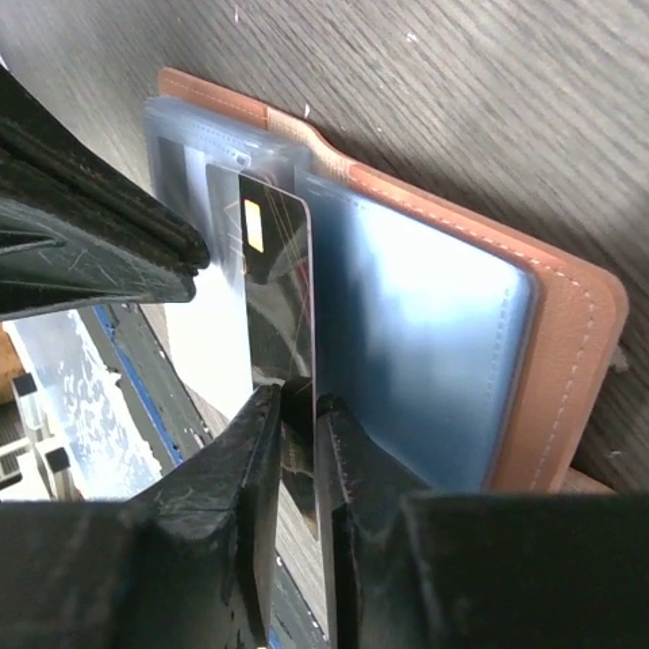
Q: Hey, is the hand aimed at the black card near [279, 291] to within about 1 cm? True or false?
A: False.
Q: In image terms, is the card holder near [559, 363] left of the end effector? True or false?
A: False.
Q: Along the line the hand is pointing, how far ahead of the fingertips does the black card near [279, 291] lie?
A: Around 1.1 cm.
